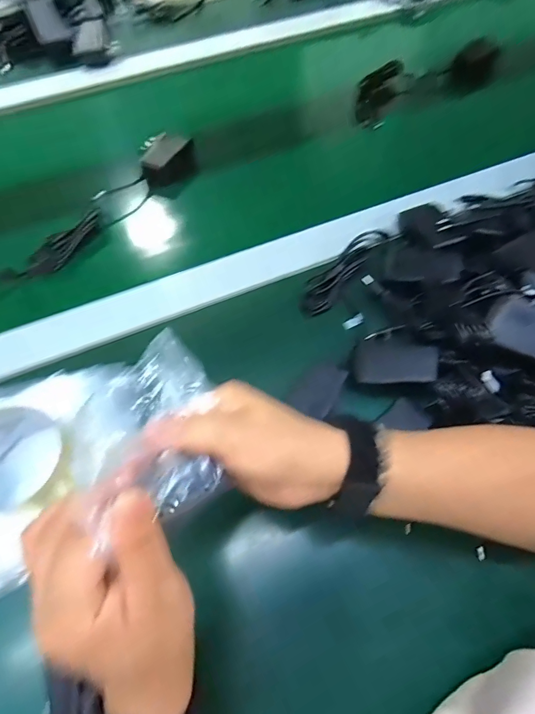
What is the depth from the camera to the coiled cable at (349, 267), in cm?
43.7
